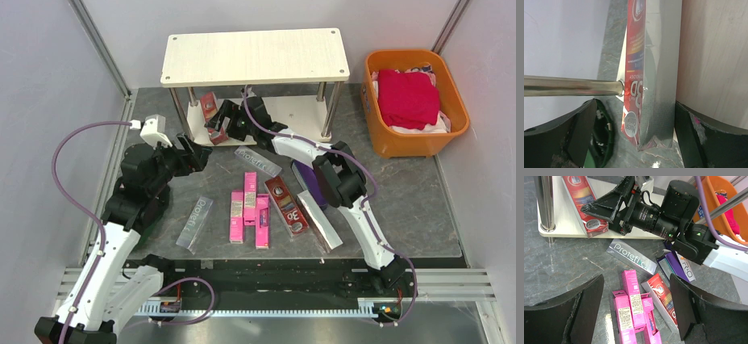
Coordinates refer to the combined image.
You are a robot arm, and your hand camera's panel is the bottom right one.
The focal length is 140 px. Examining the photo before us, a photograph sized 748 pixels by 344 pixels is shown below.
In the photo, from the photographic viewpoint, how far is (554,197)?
0.35 m

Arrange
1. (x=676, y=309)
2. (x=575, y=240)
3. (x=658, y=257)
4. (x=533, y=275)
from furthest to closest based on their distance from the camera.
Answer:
(x=658, y=257)
(x=575, y=240)
(x=533, y=275)
(x=676, y=309)

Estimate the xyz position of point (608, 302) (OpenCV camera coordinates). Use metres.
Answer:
(-0.084, 0.118, 0.388)

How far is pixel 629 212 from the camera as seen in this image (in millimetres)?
289

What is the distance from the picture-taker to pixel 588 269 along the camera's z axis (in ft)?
1.28

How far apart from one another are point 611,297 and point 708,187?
0.62 metres

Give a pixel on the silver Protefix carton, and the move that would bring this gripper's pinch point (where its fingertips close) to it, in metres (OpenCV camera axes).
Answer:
(630, 257), offset (-0.020, -0.028, 0.279)

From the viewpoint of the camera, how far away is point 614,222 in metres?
0.36

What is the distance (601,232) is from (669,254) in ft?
0.85

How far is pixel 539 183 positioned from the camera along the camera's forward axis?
0.673ft

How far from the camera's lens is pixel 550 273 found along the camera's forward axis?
342 millimetres

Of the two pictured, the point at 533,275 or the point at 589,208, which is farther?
the point at 533,275

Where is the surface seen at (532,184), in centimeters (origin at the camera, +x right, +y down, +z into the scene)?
(-30.6, -22.2, 39.5)

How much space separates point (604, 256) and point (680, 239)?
9.51 inches

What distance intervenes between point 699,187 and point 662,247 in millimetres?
342

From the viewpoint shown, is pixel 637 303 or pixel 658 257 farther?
pixel 658 257

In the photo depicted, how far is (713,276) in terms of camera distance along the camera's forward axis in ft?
2.20

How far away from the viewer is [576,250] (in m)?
0.39
